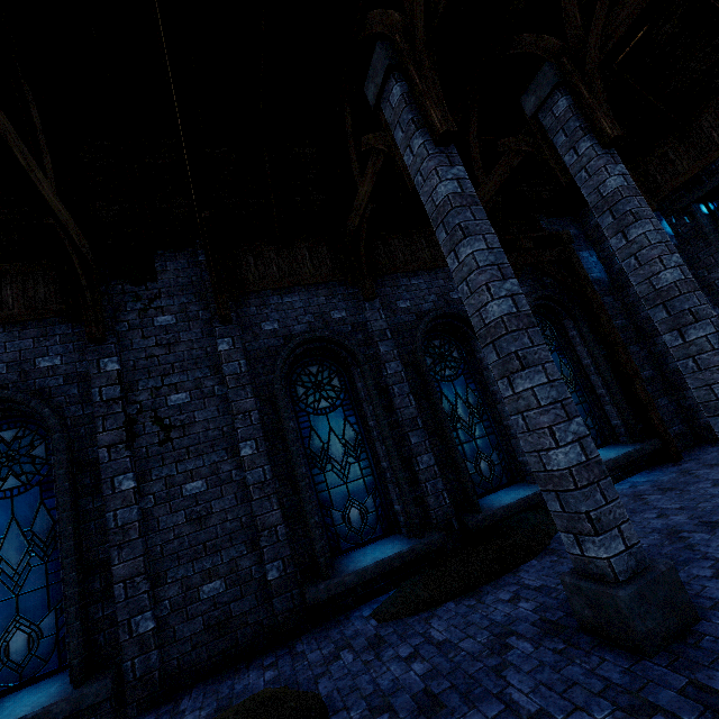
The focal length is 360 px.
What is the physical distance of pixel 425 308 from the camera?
27.0ft

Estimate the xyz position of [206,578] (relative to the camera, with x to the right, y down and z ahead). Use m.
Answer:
(-2.31, 3.29, 5.41)

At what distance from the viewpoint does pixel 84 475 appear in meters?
5.43

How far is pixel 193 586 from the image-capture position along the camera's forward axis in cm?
534

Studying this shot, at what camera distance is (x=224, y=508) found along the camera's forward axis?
5.79 m

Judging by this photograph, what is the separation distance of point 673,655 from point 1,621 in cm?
783

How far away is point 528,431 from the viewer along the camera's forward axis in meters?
3.76

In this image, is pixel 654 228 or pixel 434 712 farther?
pixel 654 228

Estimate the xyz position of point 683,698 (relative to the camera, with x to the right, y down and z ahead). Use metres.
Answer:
(2.26, 2.37, 2.51)

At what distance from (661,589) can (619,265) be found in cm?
953

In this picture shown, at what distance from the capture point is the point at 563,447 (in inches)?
137

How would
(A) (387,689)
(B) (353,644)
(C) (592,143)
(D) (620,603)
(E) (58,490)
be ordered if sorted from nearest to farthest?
1. (D) (620,603)
2. (A) (387,689)
3. (B) (353,644)
4. (E) (58,490)
5. (C) (592,143)

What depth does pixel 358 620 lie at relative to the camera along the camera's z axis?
5336 mm

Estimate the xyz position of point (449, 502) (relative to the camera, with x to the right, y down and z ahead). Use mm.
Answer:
(1721, 2725, 6840)

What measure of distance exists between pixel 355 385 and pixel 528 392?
417cm

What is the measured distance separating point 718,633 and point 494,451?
496cm

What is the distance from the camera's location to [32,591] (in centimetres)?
513

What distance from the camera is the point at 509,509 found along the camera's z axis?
264 inches

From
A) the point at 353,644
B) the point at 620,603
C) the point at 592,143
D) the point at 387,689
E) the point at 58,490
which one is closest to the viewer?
the point at 620,603

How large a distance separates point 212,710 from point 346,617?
2051 millimetres

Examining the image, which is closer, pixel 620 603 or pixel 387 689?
pixel 620 603

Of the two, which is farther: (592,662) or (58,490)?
(58,490)

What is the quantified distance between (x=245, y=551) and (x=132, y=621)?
1632 millimetres
